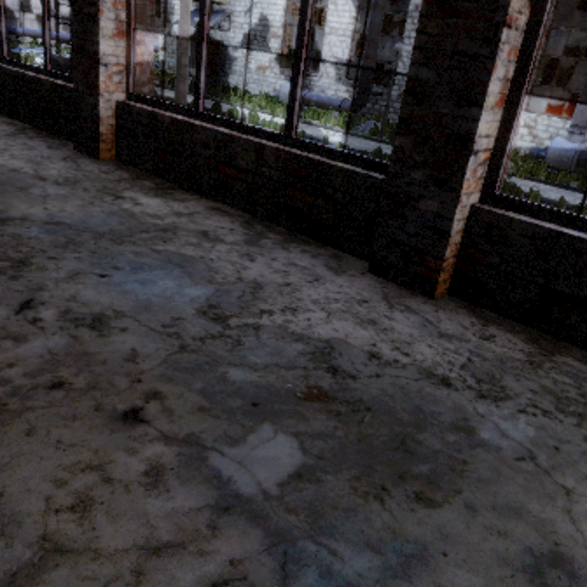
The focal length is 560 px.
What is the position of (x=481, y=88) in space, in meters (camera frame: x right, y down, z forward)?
(1.19, -1.29, 3.52)

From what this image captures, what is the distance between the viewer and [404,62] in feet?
81.8

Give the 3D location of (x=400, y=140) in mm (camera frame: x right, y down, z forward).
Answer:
(769, -1083, 3979)

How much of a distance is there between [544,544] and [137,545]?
144 cm

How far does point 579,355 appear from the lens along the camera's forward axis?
11.6ft

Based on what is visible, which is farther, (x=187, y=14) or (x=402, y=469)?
(x=187, y=14)

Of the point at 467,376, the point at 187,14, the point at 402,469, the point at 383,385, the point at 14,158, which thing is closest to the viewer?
the point at 402,469

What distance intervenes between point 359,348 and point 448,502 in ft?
3.93

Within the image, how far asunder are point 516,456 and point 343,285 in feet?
6.24

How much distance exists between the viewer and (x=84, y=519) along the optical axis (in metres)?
1.86

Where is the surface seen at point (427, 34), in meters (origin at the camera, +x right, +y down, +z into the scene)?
(0.88, -1.70, 3.69)

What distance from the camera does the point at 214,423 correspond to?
2.41 m

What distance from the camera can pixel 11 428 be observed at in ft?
7.28

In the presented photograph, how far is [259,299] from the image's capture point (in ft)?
12.0

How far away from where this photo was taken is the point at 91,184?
224 inches

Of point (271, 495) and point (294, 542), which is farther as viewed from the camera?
point (271, 495)

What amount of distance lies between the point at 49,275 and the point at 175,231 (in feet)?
4.31

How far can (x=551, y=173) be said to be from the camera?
17872mm

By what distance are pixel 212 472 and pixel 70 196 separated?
12.6 feet

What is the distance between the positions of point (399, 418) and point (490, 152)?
217 cm

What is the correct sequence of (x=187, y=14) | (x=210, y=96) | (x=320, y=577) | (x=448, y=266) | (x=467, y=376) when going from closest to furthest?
1. (x=320, y=577)
2. (x=467, y=376)
3. (x=448, y=266)
4. (x=187, y=14)
5. (x=210, y=96)

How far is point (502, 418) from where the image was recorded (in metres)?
2.75

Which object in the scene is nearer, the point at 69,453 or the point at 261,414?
the point at 69,453
